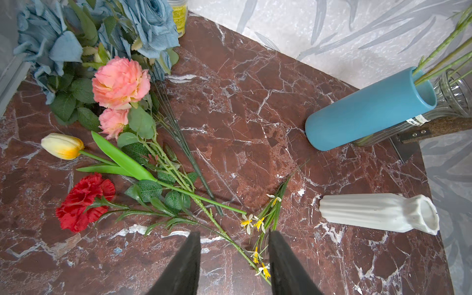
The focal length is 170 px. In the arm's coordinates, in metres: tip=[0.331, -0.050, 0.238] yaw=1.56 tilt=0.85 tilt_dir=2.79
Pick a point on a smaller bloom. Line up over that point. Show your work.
Smaller bloom: at (246, 222)
Spot straight below the gripper: (190, 216)
Gap right in the image: about 0.104 m
Gap up in the image: about -0.012 m
Image right, in the arm's axes = (cos(yaw), sin(yaw)) = (cos(1.56), sin(1.56)) = (0.011, 1.000)
Image up, in the arm's axes = (-sin(yaw), cos(yaw)) = (-1.000, 0.011)
Move = gap right * image right + gap up * image up = 0.104 * (0.011, 1.000) + (-0.012) * (-1.000, 0.011) = (0.013, 0.104) m
Target = tip + move = (0.331, -0.050) + (0.013, 0.104) = (0.344, 0.054) m
Length of the move = sqrt(0.013^2 + 0.104^2) = 0.105 m
Already lined up (within 0.02 m)? 0.105 >= 0.02, so no
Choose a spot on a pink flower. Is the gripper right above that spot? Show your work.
Pink flower: at (120, 82)
Spot straight below the gripper: (190, 216)
Gap right in the image: about -0.111 m
Gap up in the image: about 0.155 m
Image right, in the arm's axes = (cos(yaw), sin(yaw)) = (cos(1.56), sin(1.56)) = (0.011, 1.000)
Image up, in the arm's axes = (-sin(yaw), cos(yaw)) = (-1.000, 0.011)
Move = gap right * image right + gap up * image up = -0.111 * (0.011, 1.000) + 0.155 * (-1.000, 0.011) = (-0.156, -0.109) m
Target = tip + move = (0.331, -0.050) + (-0.156, -0.109) = (0.175, -0.159) m
Length of the move = sqrt((-0.156)^2 + (-0.109)^2) = 0.190 m
Lined up (within 0.02 m)? 0.190 >= 0.02, so no
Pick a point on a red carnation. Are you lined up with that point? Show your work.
Red carnation: at (92, 186)
Spot straight below the gripper: (190, 216)
Gap right in the image: about -0.137 m
Gap up in the image: about 0.041 m
Image right, in the arm's axes = (cos(yaw), sin(yaw)) = (cos(1.56), sin(1.56)) = (0.011, 1.000)
Image up, in the arm's axes = (-sin(yaw), cos(yaw)) = (-1.000, 0.011)
Move = gap right * image right + gap up * image up = -0.137 * (0.011, 1.000) + 0.041 * (-1.000, 0.011) = (-0.043, -0.137) m
Target = tip + move = (0.331, -0.050) + (-0.043, -0.137) = (0.288, -0.187) m
Length of the move = sqrt((-0.043)^2 + (-0.137)^2) = 0.144 m
Lined up (within 0.02 m)? 0.144 >= 0.02, so no
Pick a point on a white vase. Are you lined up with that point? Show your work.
White vase: at (379, 211)
Spot straight below the gripper: (190, 216)
Gap right in the image: about 0.302 m
Gap up in the image: about 0.007 m
Image right, in the arm's axes = (cos(yaw), sin(yaw)) = (cos(1.56), sin(1.56)) = (0.011, 1.000)
Image up, in the arm's axes = (-sin(yaw), cos(yaw)) = (-1.000, 0.011)
Move = gap right * image right + gap up * image up = 0.302 * (0.011, 1.000) + 0.007 * (-1.000, 0.011) = (-0.004, 0.302) m
Target = tip + move = (0.331, -0.050) + (-0.004, 0.302) = (0.327, 0.252) m
Length of the move = sqrt((-0.004)^2 + 0.302^2) = 0.302 m
Lined up (within 0.02 m)? 0.302 >= 0.02, so no
